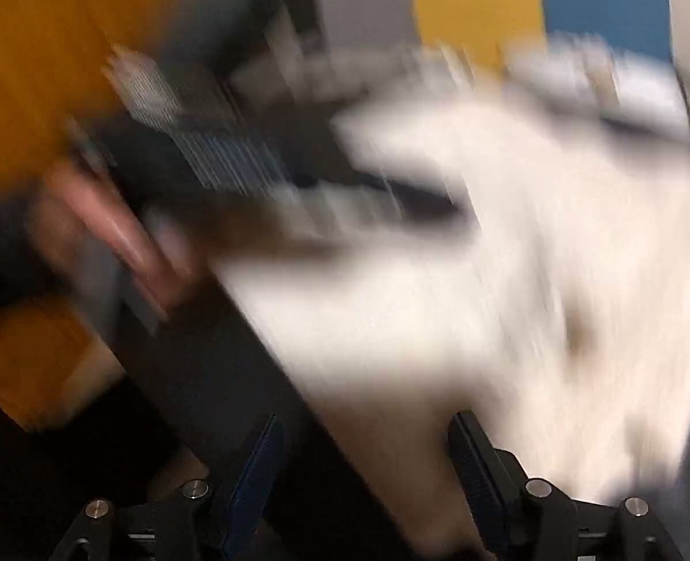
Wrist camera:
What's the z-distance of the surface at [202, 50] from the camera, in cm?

9.8 centimetres

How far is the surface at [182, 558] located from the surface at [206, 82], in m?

0.143 metres

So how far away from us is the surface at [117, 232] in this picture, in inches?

4.3 inches

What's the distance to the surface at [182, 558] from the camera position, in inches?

1.9 inches

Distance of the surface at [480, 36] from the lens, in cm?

78.8 centimetres

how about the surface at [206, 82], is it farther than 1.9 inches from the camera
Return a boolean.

True

